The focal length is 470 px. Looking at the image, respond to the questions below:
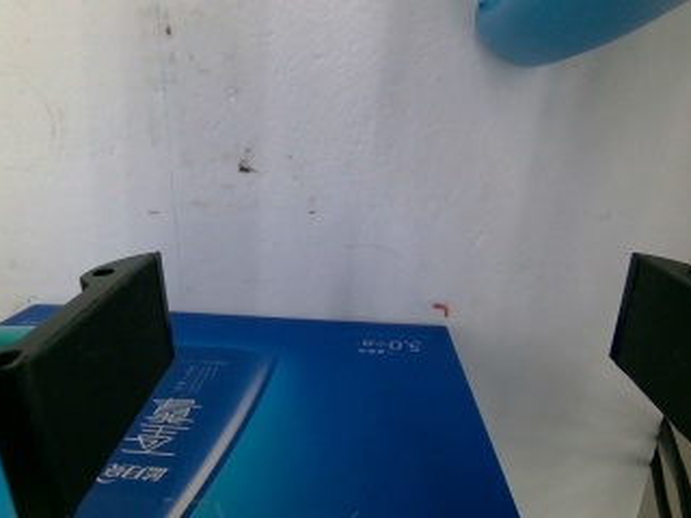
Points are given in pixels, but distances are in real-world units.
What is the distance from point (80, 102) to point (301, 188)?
0.123m

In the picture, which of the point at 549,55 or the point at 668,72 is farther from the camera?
the point at 668,72

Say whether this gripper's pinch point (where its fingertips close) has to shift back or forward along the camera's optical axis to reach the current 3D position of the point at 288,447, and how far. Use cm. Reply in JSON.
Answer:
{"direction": "forward", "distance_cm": 5.5}

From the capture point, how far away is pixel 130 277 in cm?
8.4

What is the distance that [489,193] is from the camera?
0.253 meters

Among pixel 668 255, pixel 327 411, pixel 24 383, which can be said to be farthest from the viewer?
pixel 668 255

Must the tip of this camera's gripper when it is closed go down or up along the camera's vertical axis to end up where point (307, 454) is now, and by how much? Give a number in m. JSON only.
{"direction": "down", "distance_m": 0.066}

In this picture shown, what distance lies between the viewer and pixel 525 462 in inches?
11.87

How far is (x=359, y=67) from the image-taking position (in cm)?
23.7

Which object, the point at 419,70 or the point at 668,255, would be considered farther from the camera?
the point at 668,255

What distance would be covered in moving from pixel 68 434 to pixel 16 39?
0.830 feet

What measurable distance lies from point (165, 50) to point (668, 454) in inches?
14.52

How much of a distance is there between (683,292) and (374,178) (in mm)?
185

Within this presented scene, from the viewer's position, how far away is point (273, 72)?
9.37 inches

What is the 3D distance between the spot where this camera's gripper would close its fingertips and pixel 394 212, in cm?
14.9

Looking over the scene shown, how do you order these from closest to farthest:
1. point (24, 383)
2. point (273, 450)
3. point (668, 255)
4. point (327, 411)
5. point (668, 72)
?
point (24, 383), point (273, 450), point (327, 411), point (668, 72), point (668, 255)

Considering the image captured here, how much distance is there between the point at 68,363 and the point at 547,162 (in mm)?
243

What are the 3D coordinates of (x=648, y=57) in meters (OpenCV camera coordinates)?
(0.152, -0.101, 0.232)

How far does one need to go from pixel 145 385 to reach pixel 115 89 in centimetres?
20.6

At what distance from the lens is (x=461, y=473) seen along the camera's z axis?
0.521 feet

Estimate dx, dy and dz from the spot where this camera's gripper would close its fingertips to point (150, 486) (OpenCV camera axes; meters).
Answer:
(-0.072, 0.069, 0.034)

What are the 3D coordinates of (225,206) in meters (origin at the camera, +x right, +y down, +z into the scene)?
(-0.066, -0.029, 0.258)

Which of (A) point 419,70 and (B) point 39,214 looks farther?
(B) point 39,214

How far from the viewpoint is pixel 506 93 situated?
0.238 meters

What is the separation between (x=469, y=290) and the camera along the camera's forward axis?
0.883ft

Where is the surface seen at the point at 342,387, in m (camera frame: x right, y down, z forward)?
(-0.001, 0.056, 0.206)

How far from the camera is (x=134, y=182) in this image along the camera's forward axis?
0.256 meters
